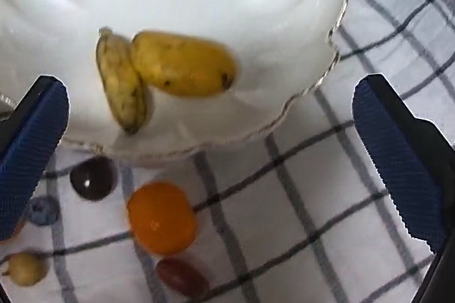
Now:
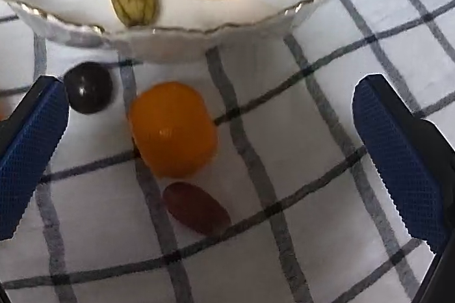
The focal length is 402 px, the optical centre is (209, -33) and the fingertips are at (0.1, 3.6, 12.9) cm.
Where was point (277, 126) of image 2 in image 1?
[251, 209]
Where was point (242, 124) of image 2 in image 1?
[221, 208]
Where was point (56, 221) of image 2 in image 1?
[71, 285]
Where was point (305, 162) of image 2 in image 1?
[273, 239]
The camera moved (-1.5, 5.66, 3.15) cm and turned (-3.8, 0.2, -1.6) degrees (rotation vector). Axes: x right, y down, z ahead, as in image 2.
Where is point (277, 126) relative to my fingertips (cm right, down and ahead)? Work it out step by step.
Match in image 1: (251, 209)
Lens distortion: too large to triangulate
Depth ≈ 20.4 cm
Right of the camera ≈ 3.7 cm
Down from the camera ≈ 8.6 cm
Offset = (right, down, depth) − fingertips = (3.7, 8.6, 20.4) − (0.1, 3.6, 12.9) = (3.6, 5.0, 7.5) cm
Between the fingers? no
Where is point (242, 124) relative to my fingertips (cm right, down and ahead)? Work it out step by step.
Match in image 1: (221, 208)
Lens distortion: too large to triangulate
Depth ≈ 20.5 cm
Right of the camera ≈ 1.7 cm
Down from the camera ≈ 8.5 cm
Offset = (right, down, depth) − fingertips = (1.7, 8.5, 20.5) − (0.1, 3.6, 12.9) = (1.6, 4.9, 7.6) cm
Between the fingers? no
